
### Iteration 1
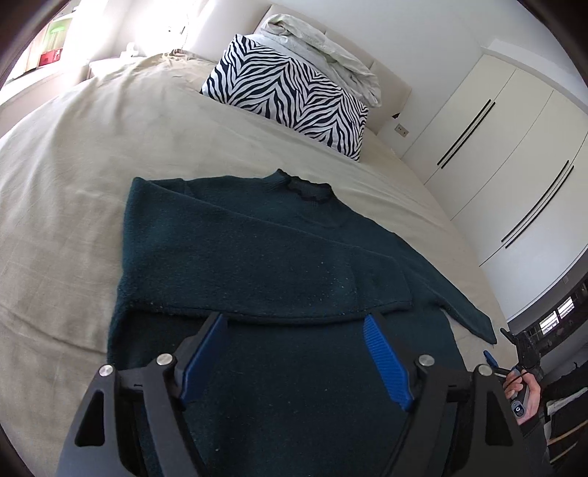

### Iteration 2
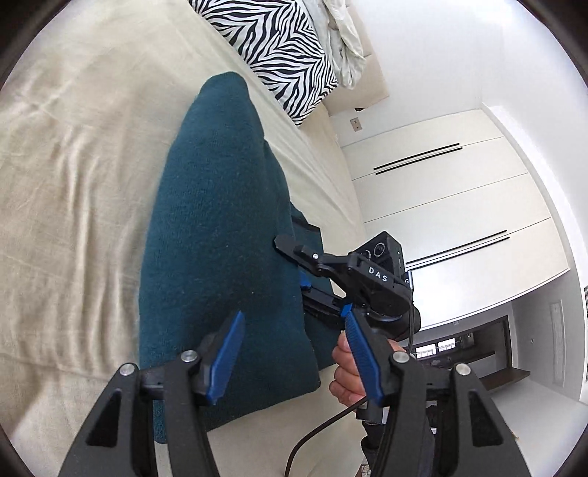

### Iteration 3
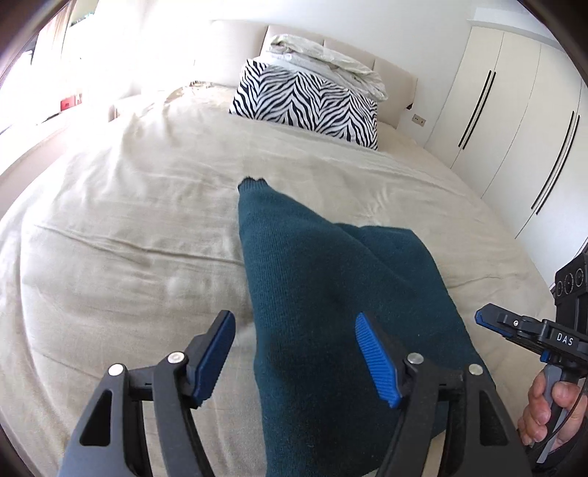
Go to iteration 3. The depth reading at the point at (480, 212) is 68.2 cm.
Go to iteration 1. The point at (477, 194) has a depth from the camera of 138.0 cm.

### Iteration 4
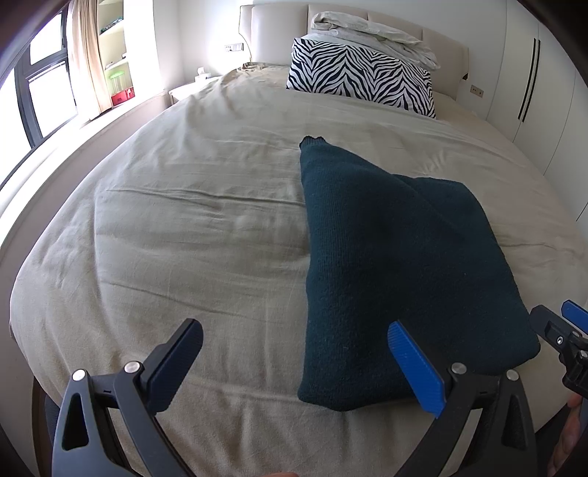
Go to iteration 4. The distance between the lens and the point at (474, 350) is 12.2 cm.
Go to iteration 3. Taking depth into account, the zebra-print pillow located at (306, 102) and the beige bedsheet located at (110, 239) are 79.3 cm apart.
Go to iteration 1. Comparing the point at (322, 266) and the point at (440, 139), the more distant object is the point at (440, 139).
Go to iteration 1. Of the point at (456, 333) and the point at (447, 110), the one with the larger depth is the point at (447, 110).
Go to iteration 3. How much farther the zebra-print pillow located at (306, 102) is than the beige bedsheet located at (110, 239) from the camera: 51.6 cm.
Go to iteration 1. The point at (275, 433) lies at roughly 12.4 cm from the camera.
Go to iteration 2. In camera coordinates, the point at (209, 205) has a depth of 14.5 cm.
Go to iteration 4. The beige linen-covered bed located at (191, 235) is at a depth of 21.6 cm.
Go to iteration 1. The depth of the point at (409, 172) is 119.0 cm.
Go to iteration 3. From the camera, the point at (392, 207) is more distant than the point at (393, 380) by 36.7 cm.
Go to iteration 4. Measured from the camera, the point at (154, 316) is 16.0 cm away.
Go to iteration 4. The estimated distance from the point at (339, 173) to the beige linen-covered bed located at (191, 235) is 16.2 cm.
